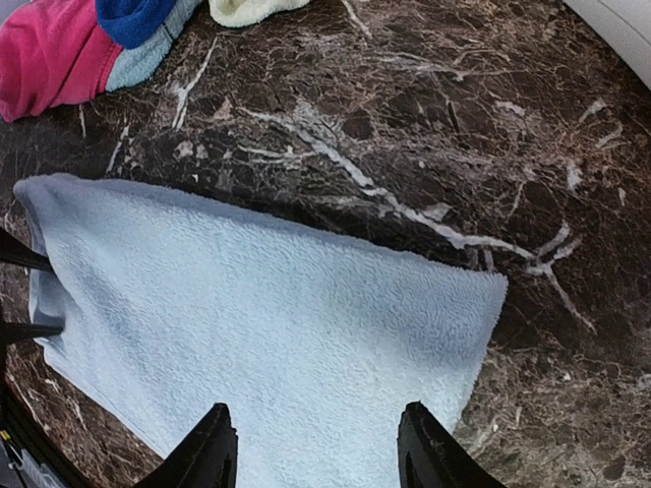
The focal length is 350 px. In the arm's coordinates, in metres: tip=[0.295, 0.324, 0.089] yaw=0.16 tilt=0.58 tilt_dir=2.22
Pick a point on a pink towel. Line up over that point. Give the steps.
Pink towel: pixel (46, 61)
Going straight down, the gripper lands at: (359, 363)
Offset right in the image ≈ -0.216 m
Offset up in the image ≈ 0.197 m
Image right, in the arm's axes = (cos(yaw), sin(yaw)) = (cos(0.16), sin(0.16)) = (0.987, 0.159)
Image up, in the arm's axes = (-sin(yaw), cos(yaw)) = (-0.159, 0.987)
Move = offset right × image right + offset up × image up = -0.216 × (0.987, 0.159) + 0.197 × (-0.159, 0.987) = (-0.245, 0.160) m
Goal = tip + move = (0.295, 0.324) + (-0.245, 0.160) = (0.050, 0.484) m
Distance to move = √((-0.245)² + 0.160²) = 0.293 m
Lined up before moving (within 0.02 m)? 0.293 ≥ 0.02, so no
